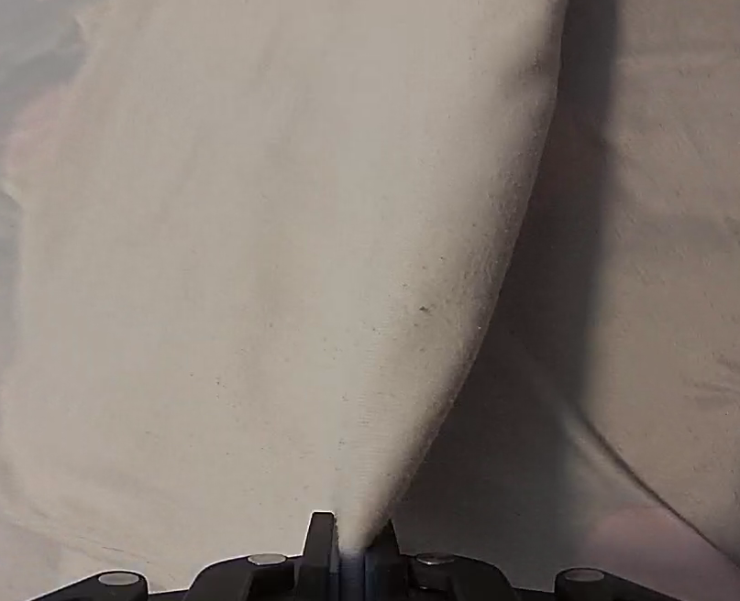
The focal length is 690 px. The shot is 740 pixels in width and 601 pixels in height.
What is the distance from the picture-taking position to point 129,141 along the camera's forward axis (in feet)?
1.11

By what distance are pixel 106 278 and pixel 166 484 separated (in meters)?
0.11

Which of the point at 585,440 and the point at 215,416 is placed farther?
the point at 215,416

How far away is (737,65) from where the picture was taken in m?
0.22

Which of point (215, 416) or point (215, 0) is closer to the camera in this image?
point (215, 416)

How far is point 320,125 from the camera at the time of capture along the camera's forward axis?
0.835ft

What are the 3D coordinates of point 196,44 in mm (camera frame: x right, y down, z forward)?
(-90, -137, 338)

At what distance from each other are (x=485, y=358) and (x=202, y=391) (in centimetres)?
11.7

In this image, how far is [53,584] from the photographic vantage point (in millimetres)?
289

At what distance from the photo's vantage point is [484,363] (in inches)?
9.03

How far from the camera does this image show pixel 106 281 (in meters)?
0.32

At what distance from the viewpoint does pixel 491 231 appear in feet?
0.59

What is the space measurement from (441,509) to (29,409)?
228 millimetres

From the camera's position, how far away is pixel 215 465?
10.17 inches

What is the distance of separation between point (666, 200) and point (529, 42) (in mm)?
71

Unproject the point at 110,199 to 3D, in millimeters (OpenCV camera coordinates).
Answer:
(-132, -54, 333)

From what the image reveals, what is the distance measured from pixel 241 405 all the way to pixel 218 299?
0.156 ft

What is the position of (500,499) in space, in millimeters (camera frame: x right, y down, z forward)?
(43, 64, 214)

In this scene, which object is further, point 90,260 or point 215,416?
point 90,260

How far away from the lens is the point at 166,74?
34.2 cm

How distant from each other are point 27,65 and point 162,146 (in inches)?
7.97

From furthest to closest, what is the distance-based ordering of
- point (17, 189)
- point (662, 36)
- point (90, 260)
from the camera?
point (17, 189) > point (90, 260) > point (662, 36)

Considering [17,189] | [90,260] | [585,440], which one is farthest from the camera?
[17,189]
